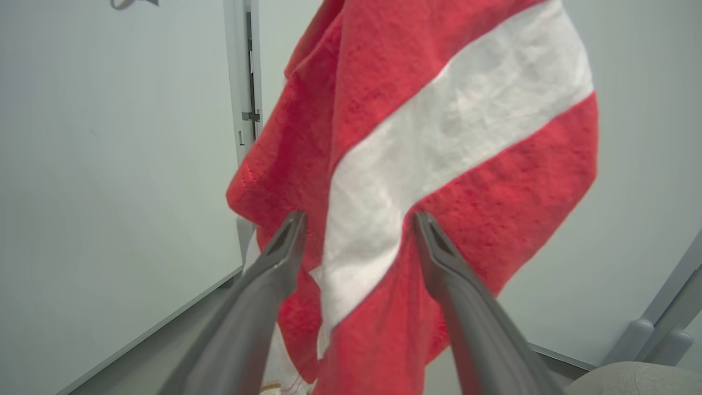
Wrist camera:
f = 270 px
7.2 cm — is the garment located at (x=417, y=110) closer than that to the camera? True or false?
False.

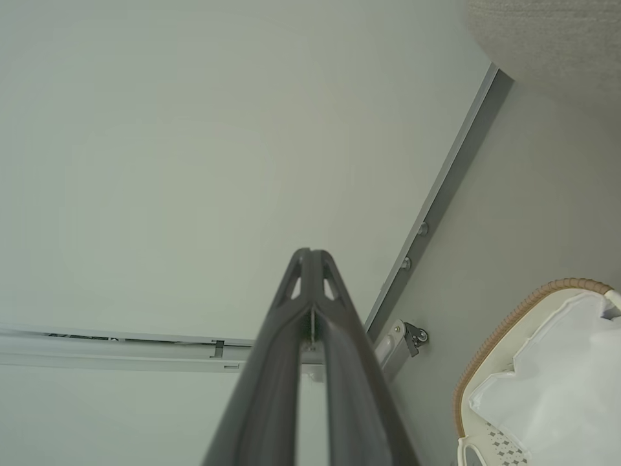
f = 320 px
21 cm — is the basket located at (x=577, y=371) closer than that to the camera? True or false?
False.

